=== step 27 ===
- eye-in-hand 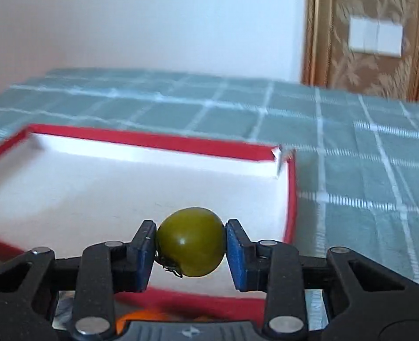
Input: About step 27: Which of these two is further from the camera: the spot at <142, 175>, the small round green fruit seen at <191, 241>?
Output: The spot at <142, 175>.
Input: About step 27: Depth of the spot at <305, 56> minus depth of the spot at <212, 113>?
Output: 30.0 cm.
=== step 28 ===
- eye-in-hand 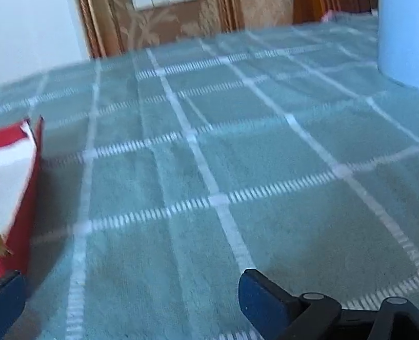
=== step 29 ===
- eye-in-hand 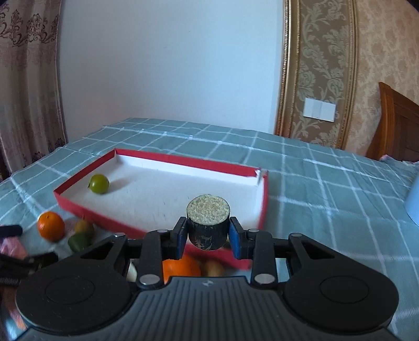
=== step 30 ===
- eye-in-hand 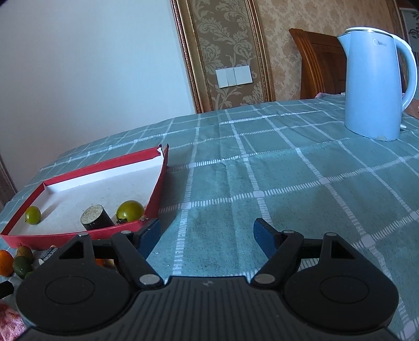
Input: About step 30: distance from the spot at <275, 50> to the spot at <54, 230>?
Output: 117.6 cm.
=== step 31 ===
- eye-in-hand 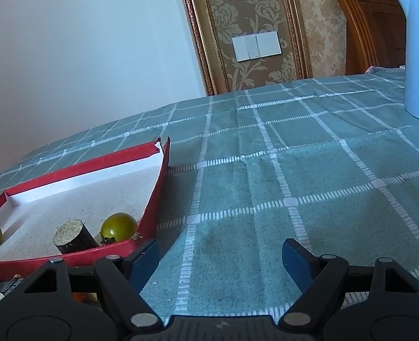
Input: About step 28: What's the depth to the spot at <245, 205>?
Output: 24.0 cm.
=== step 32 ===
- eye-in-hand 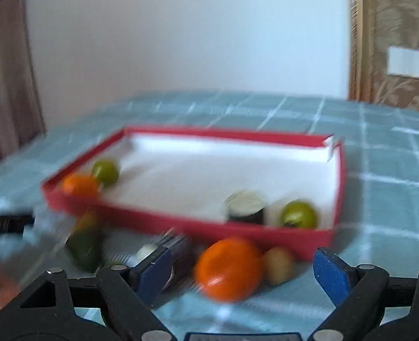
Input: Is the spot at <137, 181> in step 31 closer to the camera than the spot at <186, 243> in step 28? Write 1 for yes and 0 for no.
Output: 0
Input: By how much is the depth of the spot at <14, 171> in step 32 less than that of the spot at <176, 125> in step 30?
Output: 12.9 cm.
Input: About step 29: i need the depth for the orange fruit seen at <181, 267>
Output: 16.5 cm.
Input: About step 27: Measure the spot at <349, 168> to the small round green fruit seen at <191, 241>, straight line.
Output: 30.9 cm.
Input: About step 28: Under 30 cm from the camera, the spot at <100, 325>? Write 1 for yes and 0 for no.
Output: 1
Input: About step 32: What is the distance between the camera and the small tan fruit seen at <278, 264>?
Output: 19.3 cm.
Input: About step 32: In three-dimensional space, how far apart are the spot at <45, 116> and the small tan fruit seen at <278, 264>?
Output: 126.0 cm.
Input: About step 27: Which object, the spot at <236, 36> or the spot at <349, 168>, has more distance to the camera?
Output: The spot at <236, 36>.
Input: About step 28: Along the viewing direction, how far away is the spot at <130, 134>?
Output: 35.3 cm.
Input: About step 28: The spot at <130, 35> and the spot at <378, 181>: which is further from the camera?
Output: The spot at <130, 35>.
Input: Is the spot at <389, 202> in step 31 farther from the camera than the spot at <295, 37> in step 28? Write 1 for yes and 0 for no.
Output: 0
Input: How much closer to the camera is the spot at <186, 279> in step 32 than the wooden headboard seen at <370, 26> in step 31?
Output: 60.5 cm.
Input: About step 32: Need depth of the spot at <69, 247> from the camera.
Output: 22.6 cm.
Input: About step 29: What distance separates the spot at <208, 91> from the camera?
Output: 86.7 cm.
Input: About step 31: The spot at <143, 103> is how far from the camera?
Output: 91.7 cm.
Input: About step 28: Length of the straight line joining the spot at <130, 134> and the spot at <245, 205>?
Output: 15.8 cm.
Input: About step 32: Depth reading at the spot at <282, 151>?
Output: 37.4 cm.
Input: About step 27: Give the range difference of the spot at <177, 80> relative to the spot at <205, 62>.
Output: -25.8 cm.
